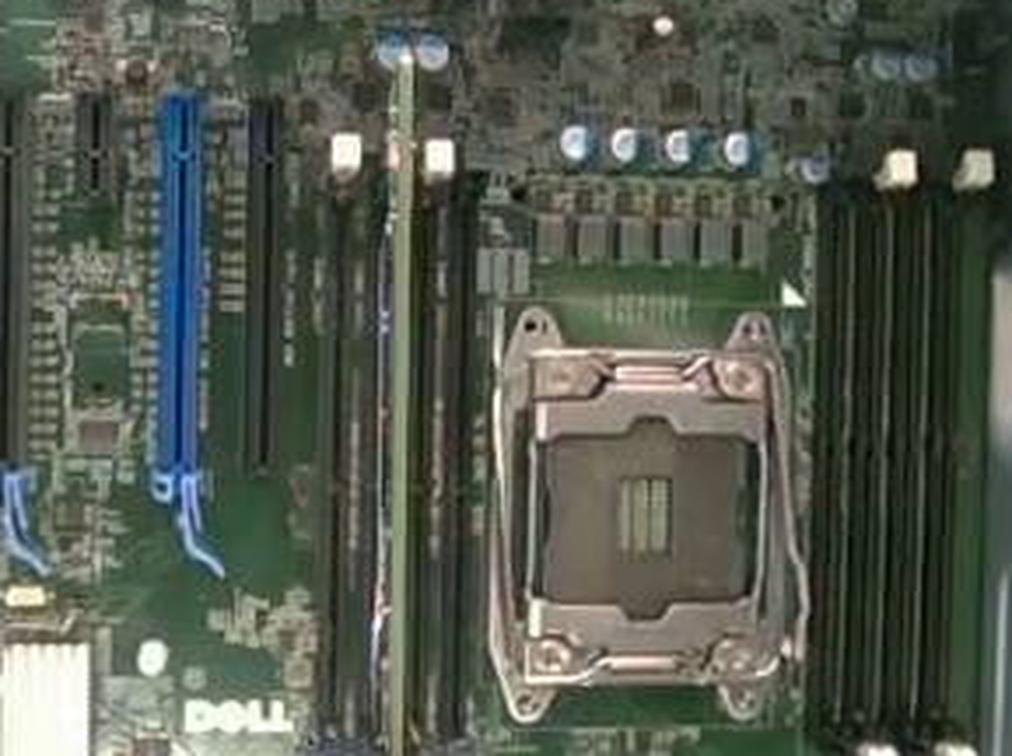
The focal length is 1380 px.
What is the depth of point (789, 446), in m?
0.349
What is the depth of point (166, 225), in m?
0.329
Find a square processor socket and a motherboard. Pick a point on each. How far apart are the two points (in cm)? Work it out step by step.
Square processor socket: at (642, 498), depth ≈ 34.4 cm
Motherboard: at (253, 341), depth ≈ 33.5 cm
Offset in the image plane ≈ 10.4 cm
Depth offset = 34.4 − 33.5 = 0.9 cm
Distance = √(offset in the image plane² + depth offset²) = √(10.4² + 0.9²) = 10.4 cm
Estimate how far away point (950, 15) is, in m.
0.352
